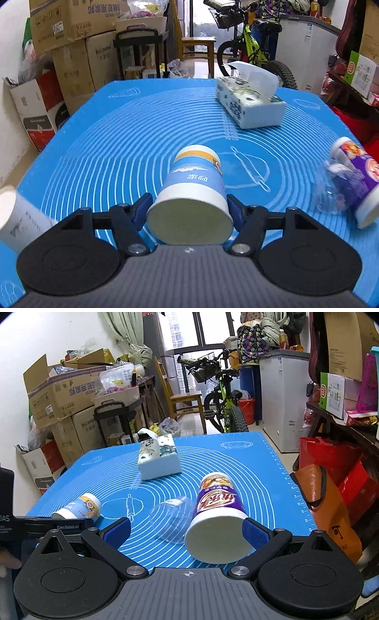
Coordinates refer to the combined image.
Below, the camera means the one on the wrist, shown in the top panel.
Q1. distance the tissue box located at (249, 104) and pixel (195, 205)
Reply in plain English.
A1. Somewhere around 0.205 m.

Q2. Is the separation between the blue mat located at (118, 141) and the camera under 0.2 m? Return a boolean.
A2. false

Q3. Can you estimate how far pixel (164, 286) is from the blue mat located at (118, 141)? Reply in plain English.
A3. Approximately 0.252 m.

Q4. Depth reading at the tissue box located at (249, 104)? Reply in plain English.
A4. Approximately 0.254 m.

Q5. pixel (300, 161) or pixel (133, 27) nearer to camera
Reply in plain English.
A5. Looks like pixel (300, 161).

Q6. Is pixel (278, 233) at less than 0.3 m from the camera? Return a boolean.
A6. true

